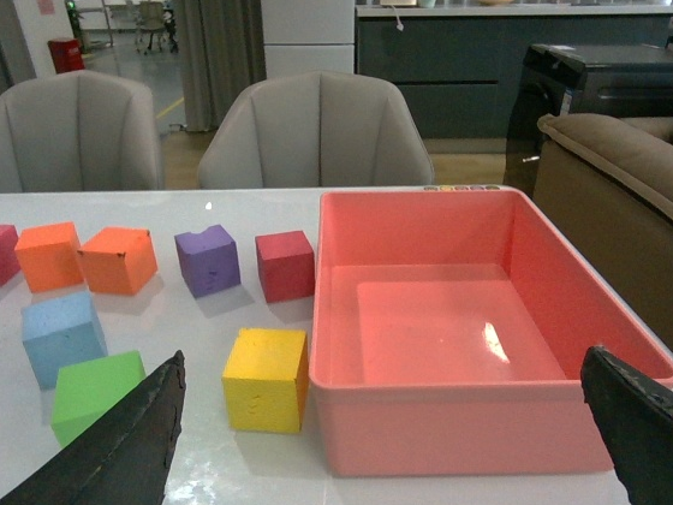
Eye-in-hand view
<question>am i right that the spot at (148,177) is further from camera than the red bin at pixel (457,425)
Reply YES or NO.</question>
<answer>YES</answer>
<question>If I'm looking through this camera, how far away is the spot at (218,441), in millimeters?</question>
<answer>398 mm</answer>
<question>Give me the depth of the spot at (167,408). Report lengths in millimeters.</question>
<answer>89 mm</answer>
<question>Which of the spot at (361,486) and the spot at (368,177) is the camera farther from?</question>
<answer>The spot at (368,177)</answer>
